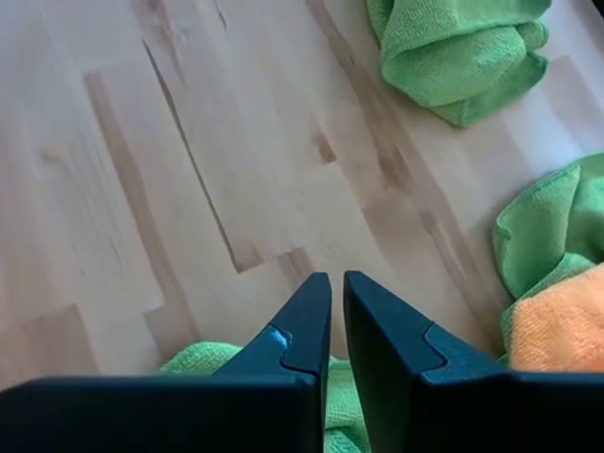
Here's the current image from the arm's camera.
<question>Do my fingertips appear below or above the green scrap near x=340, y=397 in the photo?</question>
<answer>above</answer>
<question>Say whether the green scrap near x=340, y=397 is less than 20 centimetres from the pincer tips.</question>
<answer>yes</answer>
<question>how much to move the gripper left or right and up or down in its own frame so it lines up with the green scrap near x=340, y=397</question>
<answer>right by 0.7 centimetres, then down by 9.8 centimetres</answer>
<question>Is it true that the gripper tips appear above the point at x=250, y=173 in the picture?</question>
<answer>no</answer>
